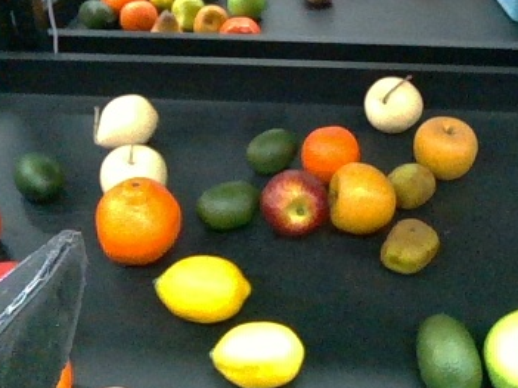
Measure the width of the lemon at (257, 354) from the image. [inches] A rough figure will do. Close to 3in.
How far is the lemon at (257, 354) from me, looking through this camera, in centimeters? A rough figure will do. The lemon at (257, 354) sits about 53cm away.
